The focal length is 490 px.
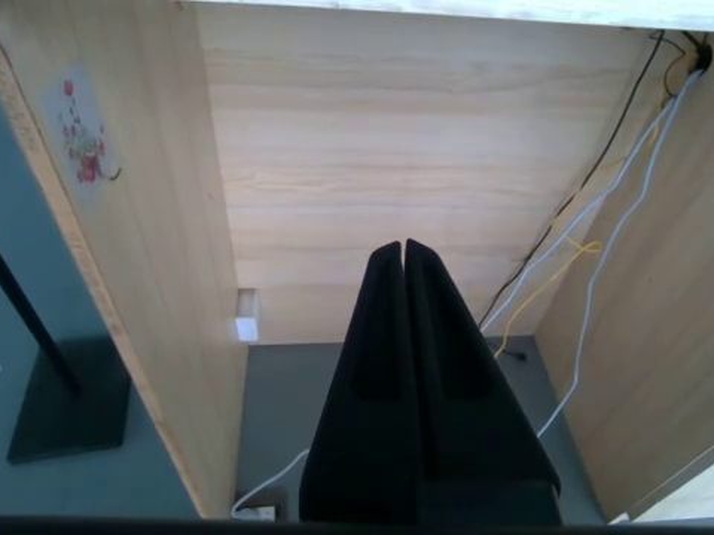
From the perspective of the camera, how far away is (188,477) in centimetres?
62.4

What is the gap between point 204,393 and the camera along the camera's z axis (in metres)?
0.704

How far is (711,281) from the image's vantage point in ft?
2.367

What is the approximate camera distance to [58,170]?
30.6 centimetres

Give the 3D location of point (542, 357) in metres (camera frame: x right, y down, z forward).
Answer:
(0.449, 0.220, 1.194)

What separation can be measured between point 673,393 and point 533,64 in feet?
1.884

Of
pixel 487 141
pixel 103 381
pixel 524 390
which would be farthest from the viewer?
pixel 524 390

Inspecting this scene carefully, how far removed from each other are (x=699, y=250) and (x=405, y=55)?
531 mm

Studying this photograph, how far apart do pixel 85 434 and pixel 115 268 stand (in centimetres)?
74.7

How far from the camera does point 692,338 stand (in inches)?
29.89

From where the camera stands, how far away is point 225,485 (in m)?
0.866

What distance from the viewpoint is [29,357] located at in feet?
3.475

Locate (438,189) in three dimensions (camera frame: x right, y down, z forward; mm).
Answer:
(148, -143, 912)

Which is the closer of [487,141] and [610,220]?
[487,141]

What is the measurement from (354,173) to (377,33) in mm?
234

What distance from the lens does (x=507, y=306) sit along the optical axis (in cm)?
116.4

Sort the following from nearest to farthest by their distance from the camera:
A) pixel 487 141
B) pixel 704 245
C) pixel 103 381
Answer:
1. pixel 704 245
2. pixel 487 141
3. pixel 103 381

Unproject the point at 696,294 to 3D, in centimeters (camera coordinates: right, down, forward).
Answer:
(52.0, 4.2, 74.8)

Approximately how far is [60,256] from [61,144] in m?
1.090

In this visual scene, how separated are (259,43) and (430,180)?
36.7 centimetres

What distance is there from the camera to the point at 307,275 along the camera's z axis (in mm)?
1035

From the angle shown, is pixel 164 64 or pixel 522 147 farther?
pixel 522 147

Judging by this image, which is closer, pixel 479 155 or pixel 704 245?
pixel 704 245
